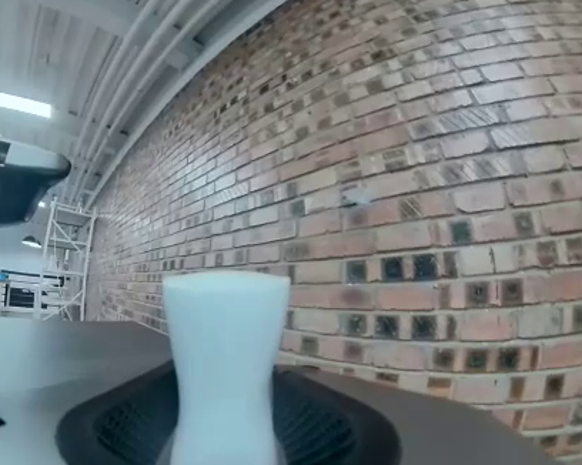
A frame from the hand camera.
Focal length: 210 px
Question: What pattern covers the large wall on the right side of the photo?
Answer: Rows of bricks

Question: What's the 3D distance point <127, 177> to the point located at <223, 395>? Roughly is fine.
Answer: 2.21 meters

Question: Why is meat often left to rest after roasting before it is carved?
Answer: Resting helps the meat hold on to its juices when it is cut.

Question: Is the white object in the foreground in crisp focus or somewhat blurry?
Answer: Somewhat blurry

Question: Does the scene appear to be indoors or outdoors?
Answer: Indoors

